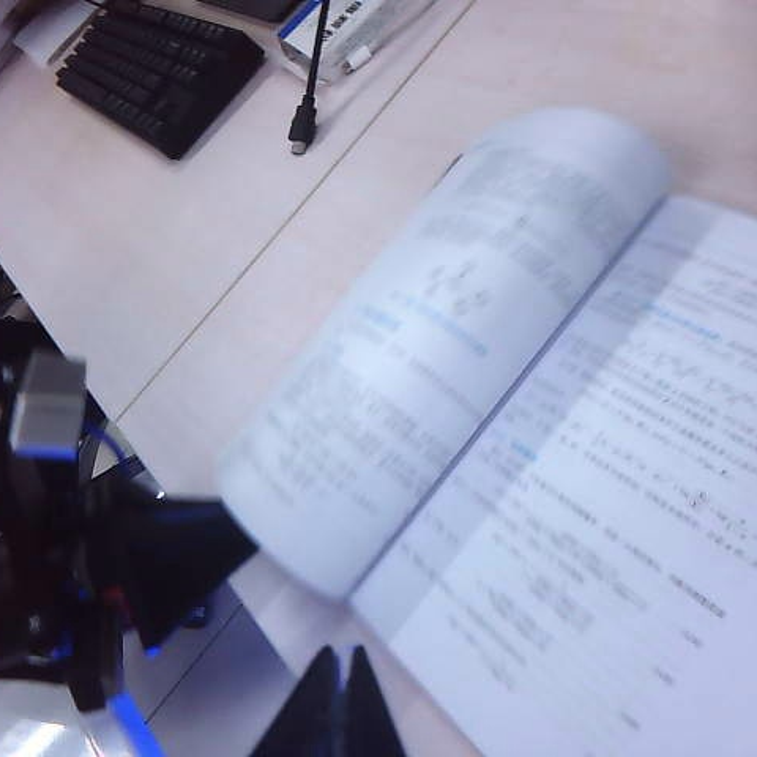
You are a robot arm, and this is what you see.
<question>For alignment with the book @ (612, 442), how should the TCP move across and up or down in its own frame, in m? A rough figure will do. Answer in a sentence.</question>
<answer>The in-plane displacement from the gripper axis to the book @ (612, 442) amounts to 0.09 metres to the right and 0.11 metres down.</answer>
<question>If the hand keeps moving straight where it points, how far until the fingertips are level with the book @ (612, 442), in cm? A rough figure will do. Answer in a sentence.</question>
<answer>The approach-axis offset between the TCP and the book @ (612, 442) is 19 centimetres.</answer>
